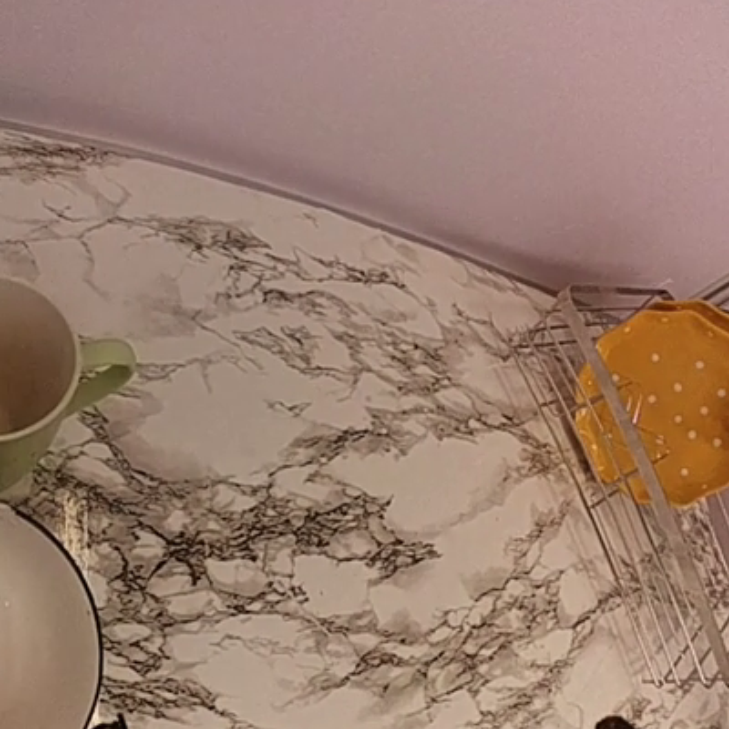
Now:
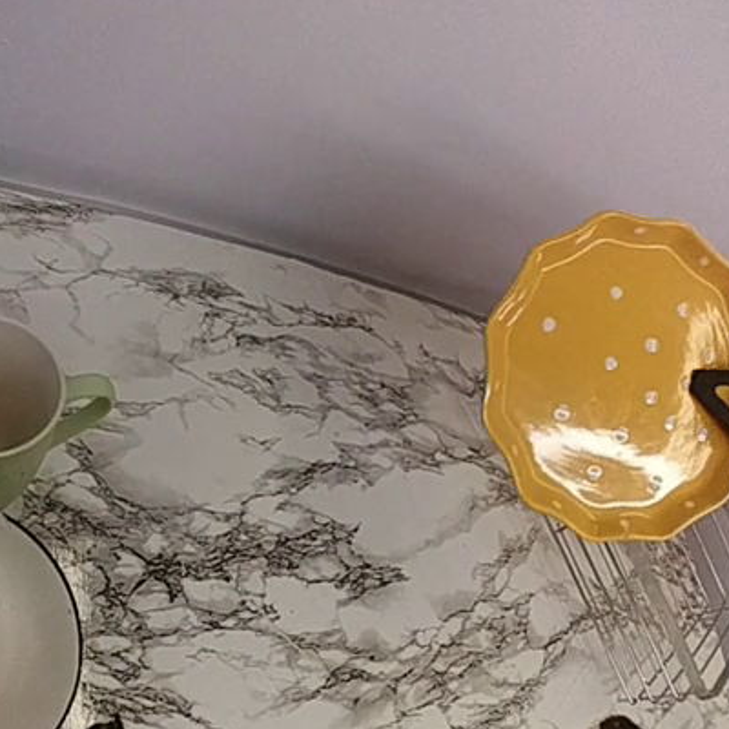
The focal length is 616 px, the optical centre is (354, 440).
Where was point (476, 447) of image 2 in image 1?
[510, 414]
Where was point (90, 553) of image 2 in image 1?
[105, 532]
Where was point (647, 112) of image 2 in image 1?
[702, 73]
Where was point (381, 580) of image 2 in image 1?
[413, 557]
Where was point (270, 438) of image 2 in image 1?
[299, 403]
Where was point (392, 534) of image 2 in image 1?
[425, 508]
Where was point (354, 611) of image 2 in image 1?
[385, 591]
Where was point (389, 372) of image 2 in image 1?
[422, 332]
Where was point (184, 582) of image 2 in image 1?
[208, 563]
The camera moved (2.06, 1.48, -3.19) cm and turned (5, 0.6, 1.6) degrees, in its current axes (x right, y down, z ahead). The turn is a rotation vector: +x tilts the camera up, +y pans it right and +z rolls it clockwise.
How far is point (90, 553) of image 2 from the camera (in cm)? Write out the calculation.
Same point in image 1: (105, 532)
Lens distortion: too large to triangulate
Estimated depth: about 34.3 cm
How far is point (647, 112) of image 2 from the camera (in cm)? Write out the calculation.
Same point in image 1: (702, 73)
Lens distortion: too large to triangulate
Estimated depth: about 51.7 cm
